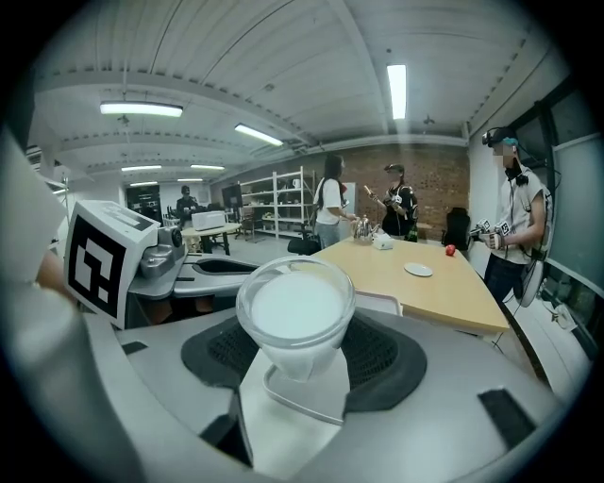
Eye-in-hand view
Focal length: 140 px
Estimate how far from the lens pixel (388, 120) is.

2.13 m.

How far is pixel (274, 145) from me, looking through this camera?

3.63 m.

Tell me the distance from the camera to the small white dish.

0.62 m.

